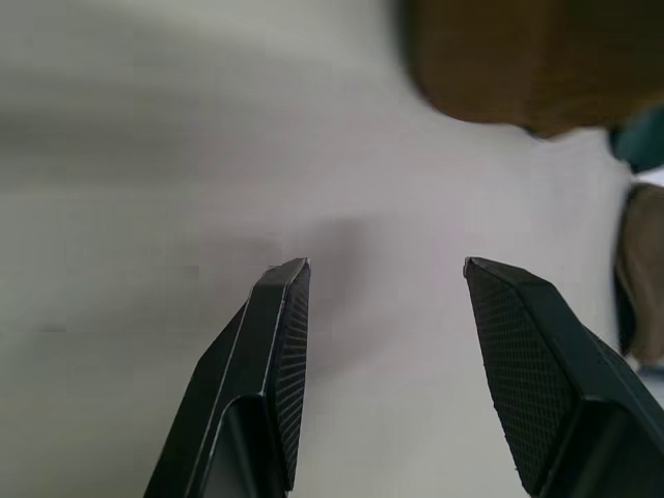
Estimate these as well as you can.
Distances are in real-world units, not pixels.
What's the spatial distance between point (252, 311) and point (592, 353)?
54 millimeters
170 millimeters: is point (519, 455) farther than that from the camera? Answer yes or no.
no
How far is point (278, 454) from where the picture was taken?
64 millimeters
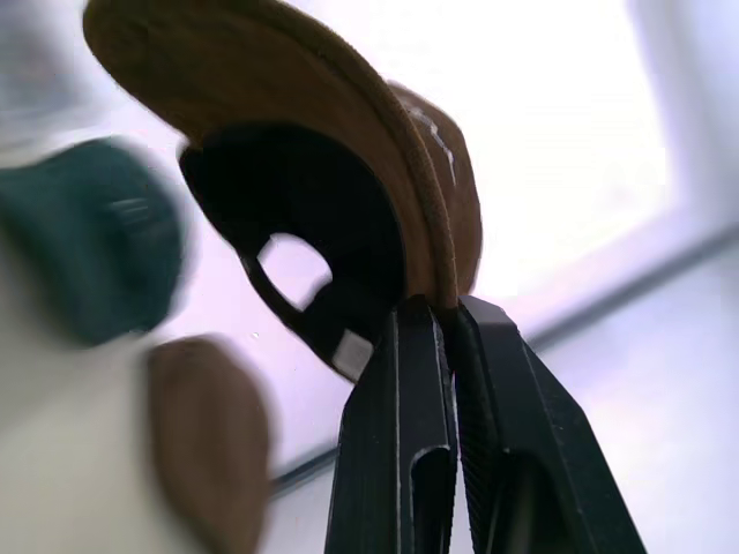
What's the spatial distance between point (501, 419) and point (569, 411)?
11 millimeters
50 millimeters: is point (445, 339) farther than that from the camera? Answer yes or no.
yes
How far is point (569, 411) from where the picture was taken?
66 millimeters
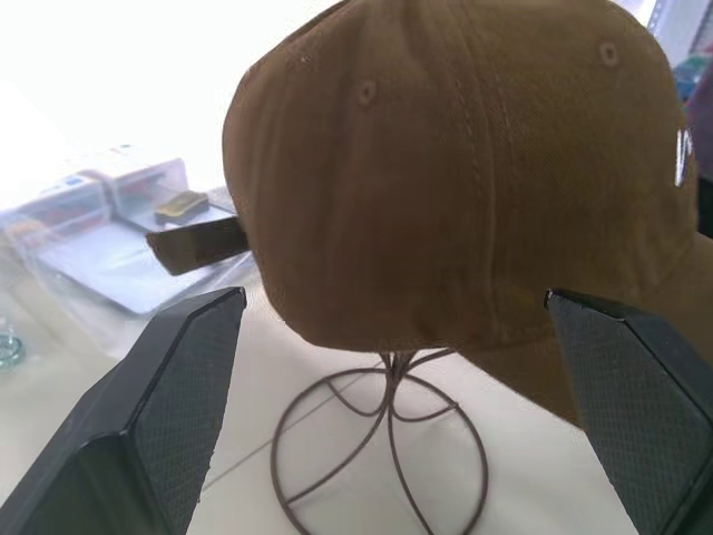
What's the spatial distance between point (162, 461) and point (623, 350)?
77 millimeters
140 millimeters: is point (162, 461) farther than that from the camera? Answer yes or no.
no
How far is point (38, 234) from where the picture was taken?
451 millimeters
